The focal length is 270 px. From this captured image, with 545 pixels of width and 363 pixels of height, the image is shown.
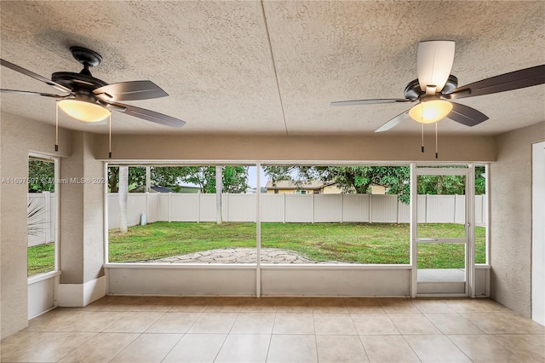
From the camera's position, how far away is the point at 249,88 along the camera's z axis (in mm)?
2324

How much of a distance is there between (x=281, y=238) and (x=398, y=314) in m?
3.14

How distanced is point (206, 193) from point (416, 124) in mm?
4545

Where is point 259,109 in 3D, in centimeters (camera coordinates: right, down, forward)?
(-14, -76, 291)

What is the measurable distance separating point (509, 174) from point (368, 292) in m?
2.63

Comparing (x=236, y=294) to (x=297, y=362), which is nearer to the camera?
(x=297, y=362)

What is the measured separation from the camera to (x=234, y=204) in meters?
6.27

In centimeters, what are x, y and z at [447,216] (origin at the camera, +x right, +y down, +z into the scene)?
(281, 55, 441)

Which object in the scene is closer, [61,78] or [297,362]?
[61,78]

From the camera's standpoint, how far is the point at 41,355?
106 inches

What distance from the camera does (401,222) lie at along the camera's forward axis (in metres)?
5.85

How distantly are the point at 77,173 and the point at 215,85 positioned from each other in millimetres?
2961

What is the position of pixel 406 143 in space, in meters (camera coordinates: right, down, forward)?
(2.04, -0.58, 4.17)

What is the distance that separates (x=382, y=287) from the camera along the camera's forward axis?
4.24 m

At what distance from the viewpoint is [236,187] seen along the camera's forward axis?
634cm

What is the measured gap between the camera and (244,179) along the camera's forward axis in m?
6.21

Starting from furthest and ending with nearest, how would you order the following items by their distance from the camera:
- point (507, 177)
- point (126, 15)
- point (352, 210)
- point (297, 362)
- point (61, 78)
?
point (352, 210) → point (507, 177) → point (297, 362) → point (61, 78) → point (126, 15)

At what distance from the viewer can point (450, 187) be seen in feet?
14.6

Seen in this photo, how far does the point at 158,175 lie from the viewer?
6.43m

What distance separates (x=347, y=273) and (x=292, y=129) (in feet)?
7.69

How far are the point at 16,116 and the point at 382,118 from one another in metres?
4.20

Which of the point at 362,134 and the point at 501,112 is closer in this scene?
the point at 501,112

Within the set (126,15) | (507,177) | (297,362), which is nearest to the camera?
(126,15)
